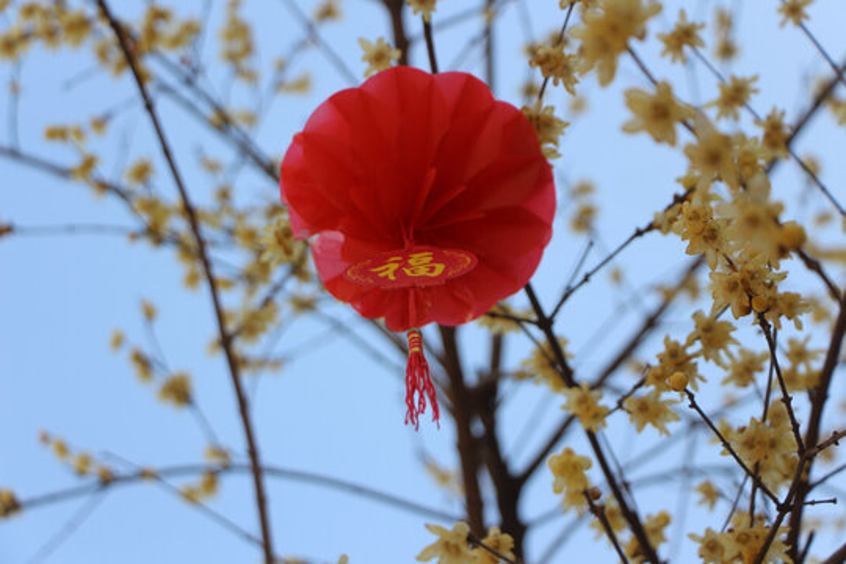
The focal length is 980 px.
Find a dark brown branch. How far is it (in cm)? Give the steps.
Pixel: (730, 448)
Edge pixels: (685, 390), (776, 503)
Apparent size = sqrt((776 - 685)^2 + (503 - 390)^2) = 145 px
Actual size ≈ 5.5 cm
Depth = focal length * actual size / apparent size = 980 * 5.5 / 145 = 37.2 cm
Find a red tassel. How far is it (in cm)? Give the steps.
Pixel: (419, 383)
Edge pixels: (414, 329), (419, 428)
Apparent size = sqrt((419 - 414)^2 + (428 - 329)^2) = 99 px
Actual size ≈ 4.2 cm
Depth = focal length * actual size / apparent size = 980 * 4.2 / 99 = 41.6 cm
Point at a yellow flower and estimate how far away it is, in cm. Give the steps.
Pixel: (655, 113)
Edge pixels: (625, 101), (690, 118)
Apparent size = sqrt((690 - 625)^2 + (118 - 101)^2) = 67 px
Actual size ≈ 2.4 cm
Depth = focal length * actual size / apparent size = 980 * 2.4 / 67 = 35.1 cm
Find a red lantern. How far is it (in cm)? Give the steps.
Pixel: (420, 204)
Edge pixels: (389, 69), (436, 417)
Apparent size = sqrt((436 - 389)^2 + (417 - 69)^2) = 351 px
Actual size ≈ 14.9 cm
Depth = focal length * actual size / apparent size = 980 * 14.9 / 351 = 41.6 cm
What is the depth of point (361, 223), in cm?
41.9
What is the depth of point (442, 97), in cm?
41.3
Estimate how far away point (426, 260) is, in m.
0.400
